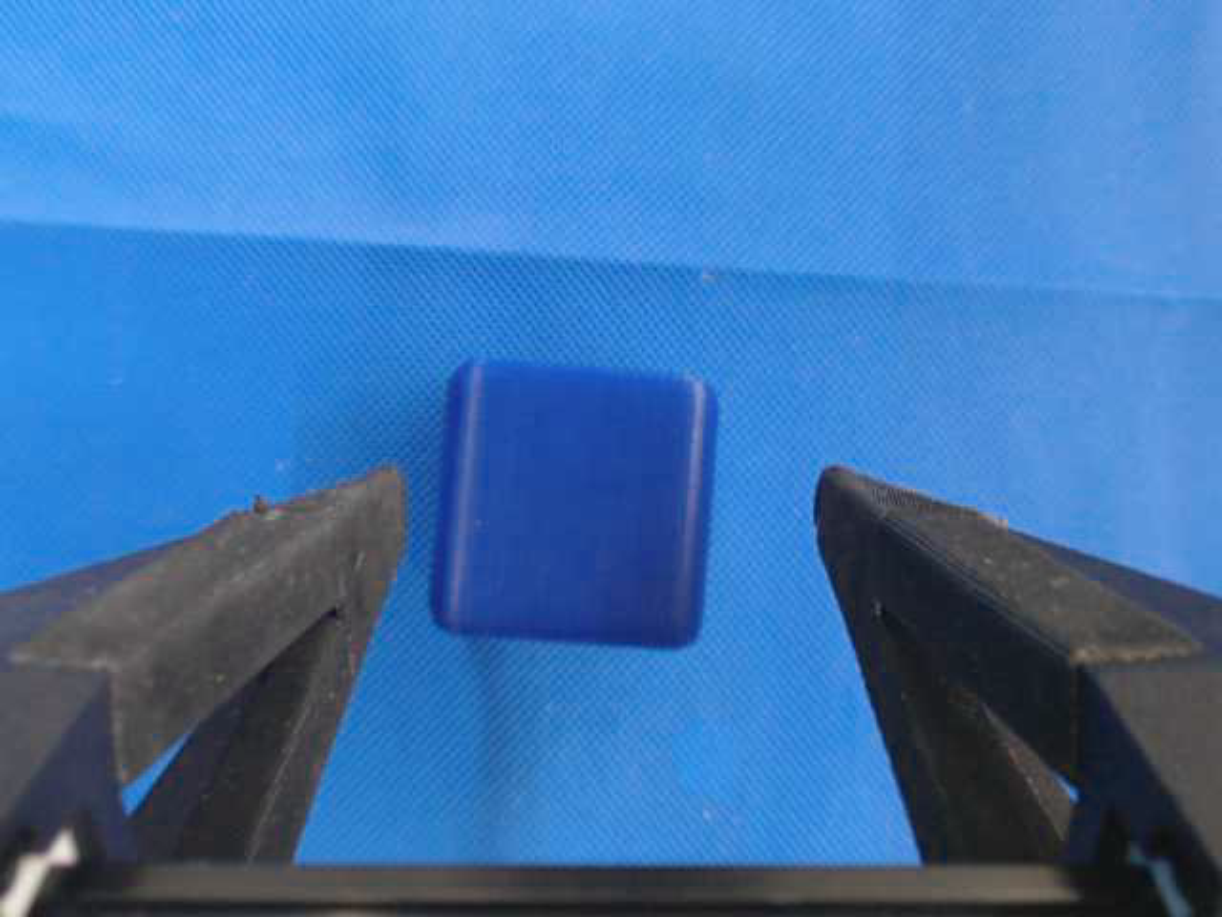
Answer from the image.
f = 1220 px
Does the blue block @ <573, 499> measure less than 6.7 centimeters from side to side? yes
Who's closer to the camera, the blue block @ <573, 499> or the bright blue cloth @ <611, 153>? the blue block
How far is the bright blue cloth @ <611, 153> located from the blue block @ <573, 499>? approximately 7.7 centimeters
